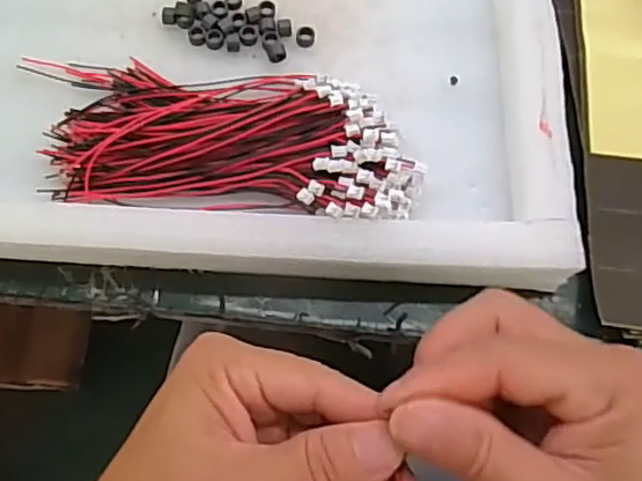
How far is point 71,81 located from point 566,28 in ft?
0.92

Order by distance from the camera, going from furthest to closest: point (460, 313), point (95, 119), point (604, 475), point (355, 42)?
1. point (355, 42)
2. point (95, 119)
3. point (460, 313)
4. point (604, 475)

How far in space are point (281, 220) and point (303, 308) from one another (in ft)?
0.17

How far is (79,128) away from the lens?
0.33 metres

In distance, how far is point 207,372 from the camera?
0.819 ft

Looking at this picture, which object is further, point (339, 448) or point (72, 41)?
point (72, 41)

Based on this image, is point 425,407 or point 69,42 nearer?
point 425,407

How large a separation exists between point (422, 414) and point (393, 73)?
19.2 centimetres

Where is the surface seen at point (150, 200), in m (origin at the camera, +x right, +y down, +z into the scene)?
(-0.085, -0.020, 0.331)

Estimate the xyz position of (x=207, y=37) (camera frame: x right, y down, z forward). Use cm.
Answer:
(-6.2, -11.1, 35.4)

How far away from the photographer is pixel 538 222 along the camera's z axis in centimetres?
31.9

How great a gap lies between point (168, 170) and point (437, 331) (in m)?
0.15

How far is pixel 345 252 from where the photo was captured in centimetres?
31.3

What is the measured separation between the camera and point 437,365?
24.6 cm

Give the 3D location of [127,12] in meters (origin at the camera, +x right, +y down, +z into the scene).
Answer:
(-0.110, -0.129, 0.358)

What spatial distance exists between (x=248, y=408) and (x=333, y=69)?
0.19 metres

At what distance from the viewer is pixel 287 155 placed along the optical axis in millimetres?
326

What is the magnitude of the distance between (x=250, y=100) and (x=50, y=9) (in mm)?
133

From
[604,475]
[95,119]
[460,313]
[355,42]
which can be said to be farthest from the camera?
[355,42]

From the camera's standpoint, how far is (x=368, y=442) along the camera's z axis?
243 mm

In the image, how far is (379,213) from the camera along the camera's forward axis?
31.4 cm

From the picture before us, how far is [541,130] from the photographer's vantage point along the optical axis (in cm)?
33.3

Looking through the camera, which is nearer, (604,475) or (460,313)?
(604,475)
